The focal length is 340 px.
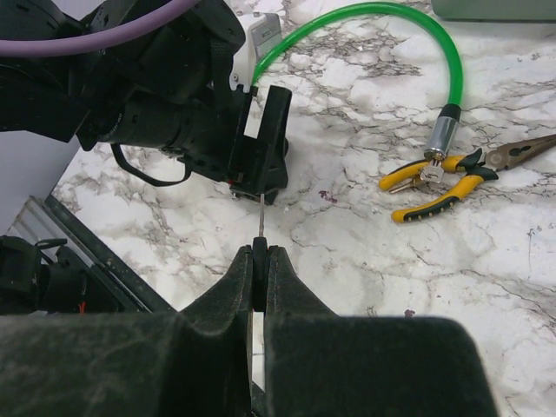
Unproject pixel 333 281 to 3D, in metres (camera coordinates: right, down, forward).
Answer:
(0.053, 0.071, 0.345)

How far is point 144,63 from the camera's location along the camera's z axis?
0.205 metres

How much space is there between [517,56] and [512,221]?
6.76 inches

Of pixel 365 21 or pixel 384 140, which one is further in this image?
pixel 365 21

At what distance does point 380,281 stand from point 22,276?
0.414 meters

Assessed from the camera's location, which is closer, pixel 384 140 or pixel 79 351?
pixel 79 351

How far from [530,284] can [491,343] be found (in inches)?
2.24

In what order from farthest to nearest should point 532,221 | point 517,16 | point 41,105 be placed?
1. point 517,16
2. point 532,221
3. point 41,105

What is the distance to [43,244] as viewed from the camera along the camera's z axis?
532mm

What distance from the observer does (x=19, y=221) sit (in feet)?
2.183

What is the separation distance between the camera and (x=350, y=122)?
1.299ft

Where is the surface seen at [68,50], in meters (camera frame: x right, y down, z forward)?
(-0.116, -0.087, 0.183)

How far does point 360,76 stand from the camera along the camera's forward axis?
0.410 meters

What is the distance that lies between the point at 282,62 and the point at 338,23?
89 millimetres

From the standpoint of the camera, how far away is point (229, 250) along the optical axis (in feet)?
1.362

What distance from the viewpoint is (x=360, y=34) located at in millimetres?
432

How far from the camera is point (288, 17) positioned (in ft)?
1.648
